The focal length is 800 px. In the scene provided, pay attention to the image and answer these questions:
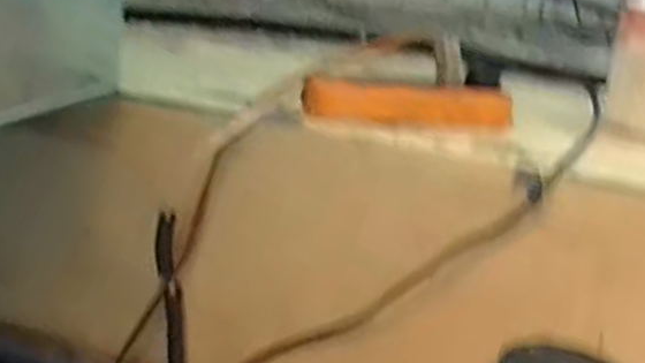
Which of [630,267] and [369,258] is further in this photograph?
[369,258]

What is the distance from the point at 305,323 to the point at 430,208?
0.556 ft

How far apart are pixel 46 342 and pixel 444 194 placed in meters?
0.425

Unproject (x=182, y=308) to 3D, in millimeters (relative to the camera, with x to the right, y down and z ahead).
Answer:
(-134, 121, 771)

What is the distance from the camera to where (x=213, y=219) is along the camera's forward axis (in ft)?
2.427

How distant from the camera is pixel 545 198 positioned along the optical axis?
0.636m

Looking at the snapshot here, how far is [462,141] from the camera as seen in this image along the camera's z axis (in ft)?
2.230

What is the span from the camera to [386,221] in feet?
2.334

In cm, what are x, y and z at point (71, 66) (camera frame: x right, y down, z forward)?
(-21.1, -9.7, 67.6)

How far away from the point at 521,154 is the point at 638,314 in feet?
0.517

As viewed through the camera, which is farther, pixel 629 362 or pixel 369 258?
pixel 369 258

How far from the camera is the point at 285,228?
0.733 metres

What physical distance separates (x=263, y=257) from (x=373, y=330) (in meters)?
0.121

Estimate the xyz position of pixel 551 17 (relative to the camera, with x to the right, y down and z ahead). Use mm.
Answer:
(508, -364, 1785)

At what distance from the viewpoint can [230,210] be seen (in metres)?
0.734

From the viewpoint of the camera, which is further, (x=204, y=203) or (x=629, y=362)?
(x=204, y=203)

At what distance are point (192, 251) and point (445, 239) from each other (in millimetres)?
237

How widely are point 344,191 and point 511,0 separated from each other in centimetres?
125.2

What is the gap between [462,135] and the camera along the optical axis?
2.267 ft

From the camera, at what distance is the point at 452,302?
68.7cm

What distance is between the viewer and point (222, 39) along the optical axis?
3.333 feet
